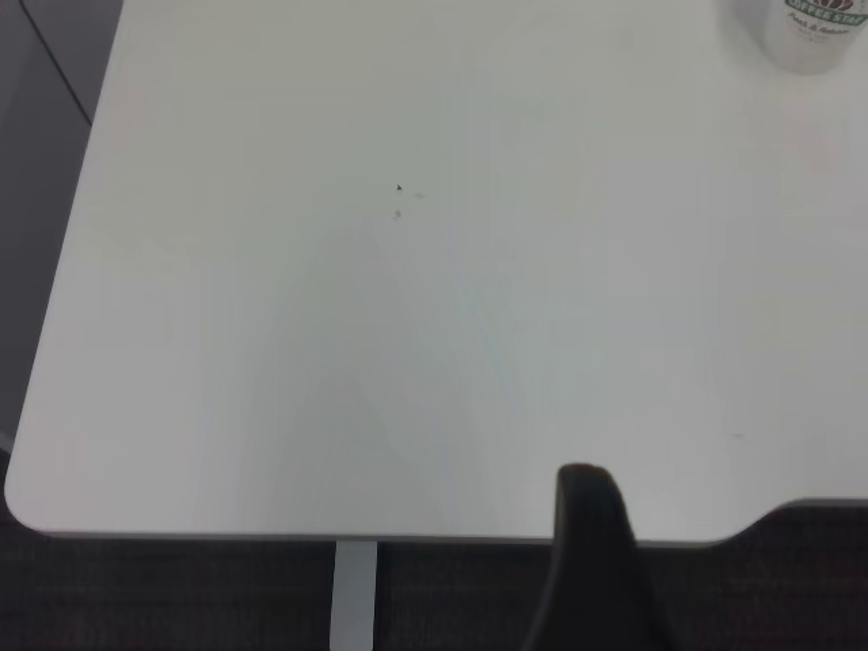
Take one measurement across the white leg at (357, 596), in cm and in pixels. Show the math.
Physical span ≈ 6.1 cm
Edges: (333, 595), (375, 597)
Span in the image = √((375 − 333)² + (597 − 595)²) = 42 px
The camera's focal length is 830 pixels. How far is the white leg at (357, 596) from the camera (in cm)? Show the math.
Depth = focal length × physical span / span in the image = 830 × 6.1 / 42 = 120.5 cm
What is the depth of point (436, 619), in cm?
120.6
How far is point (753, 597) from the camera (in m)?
1.212
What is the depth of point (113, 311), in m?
0.532
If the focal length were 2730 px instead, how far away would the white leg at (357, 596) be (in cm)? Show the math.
Depth = focal length × physical span / span in the image = 2730 × 6.1 / 42 = 396.5 cm
